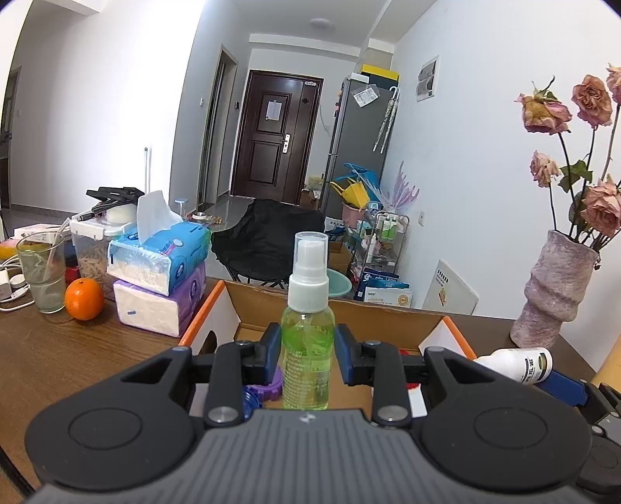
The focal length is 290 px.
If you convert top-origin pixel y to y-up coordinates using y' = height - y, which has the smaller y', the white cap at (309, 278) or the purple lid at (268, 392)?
the purple lid
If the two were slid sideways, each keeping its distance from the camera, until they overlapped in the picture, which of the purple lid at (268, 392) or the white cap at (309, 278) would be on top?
the white cap
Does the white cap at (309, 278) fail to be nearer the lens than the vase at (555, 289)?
no
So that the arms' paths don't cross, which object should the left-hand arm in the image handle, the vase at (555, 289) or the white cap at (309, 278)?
the white cap
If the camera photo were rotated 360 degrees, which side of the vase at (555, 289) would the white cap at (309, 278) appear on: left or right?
left
